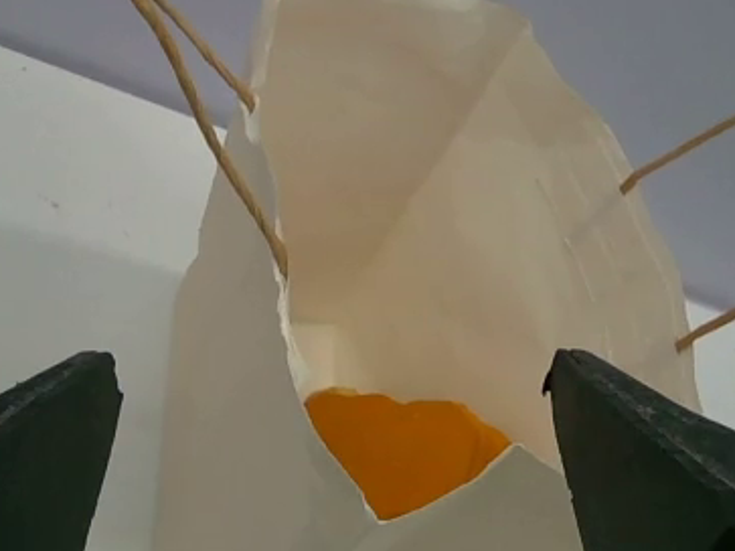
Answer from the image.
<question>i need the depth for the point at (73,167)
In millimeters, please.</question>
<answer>601 millimeters</answer>
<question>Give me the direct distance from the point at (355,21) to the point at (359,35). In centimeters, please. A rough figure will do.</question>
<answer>1 centimeter</answer>
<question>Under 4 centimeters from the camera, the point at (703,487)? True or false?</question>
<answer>false</answer>
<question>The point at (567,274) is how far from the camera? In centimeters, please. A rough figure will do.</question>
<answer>36 centimeters</answer>
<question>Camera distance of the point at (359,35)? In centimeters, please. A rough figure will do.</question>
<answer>37 centimeters</answer>
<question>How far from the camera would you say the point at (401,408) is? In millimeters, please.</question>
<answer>410 millimeters</answer>
